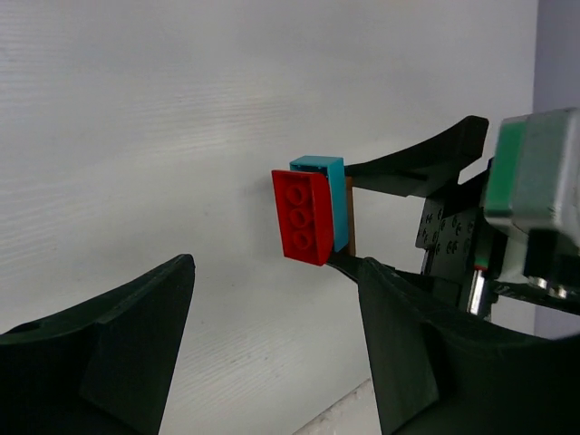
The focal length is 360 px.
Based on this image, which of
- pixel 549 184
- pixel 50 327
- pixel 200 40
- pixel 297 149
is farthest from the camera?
pixel 297 149

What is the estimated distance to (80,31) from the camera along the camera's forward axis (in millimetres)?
216

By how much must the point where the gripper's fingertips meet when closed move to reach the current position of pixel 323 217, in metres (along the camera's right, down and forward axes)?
(0.029, -0.020, 0.076)

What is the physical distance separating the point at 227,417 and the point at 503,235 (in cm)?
28.6

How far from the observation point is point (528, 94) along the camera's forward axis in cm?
56.9

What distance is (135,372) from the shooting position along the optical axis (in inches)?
3.69

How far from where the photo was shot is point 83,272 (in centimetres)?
23.8

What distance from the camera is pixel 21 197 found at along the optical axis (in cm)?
21.2

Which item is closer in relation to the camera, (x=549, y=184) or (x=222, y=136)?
(x=549, y=184)

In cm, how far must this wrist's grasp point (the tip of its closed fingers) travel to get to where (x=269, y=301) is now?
19.3

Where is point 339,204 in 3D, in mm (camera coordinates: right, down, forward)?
(36, -13, 238)

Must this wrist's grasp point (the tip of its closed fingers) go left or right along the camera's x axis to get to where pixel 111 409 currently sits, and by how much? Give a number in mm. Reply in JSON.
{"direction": "left", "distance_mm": 35}

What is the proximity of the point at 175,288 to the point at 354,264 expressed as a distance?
13.1 centimetres

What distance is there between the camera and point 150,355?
0.341 feet

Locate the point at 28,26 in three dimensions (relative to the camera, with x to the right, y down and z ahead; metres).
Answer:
(-0.148, -0.113, 0.201)

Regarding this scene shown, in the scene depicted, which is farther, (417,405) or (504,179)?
(504,179)

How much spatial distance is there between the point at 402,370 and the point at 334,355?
1.081 ft

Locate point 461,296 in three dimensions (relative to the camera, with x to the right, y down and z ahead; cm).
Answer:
(8.2, 3.4, 16.4)

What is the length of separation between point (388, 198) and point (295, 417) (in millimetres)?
262

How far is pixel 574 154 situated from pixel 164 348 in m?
0.144

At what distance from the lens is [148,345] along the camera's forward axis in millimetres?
102

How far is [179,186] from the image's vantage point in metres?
0.267

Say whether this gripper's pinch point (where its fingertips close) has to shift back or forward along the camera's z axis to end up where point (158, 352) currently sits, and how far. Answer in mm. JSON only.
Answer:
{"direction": "back", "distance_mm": 40}

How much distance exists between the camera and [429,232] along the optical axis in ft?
0.780

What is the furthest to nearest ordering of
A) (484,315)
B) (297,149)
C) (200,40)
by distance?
(297,149) > (200,40) > (484,315)

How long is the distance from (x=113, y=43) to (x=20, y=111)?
70 millimetres

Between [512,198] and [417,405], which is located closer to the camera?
[417,405]
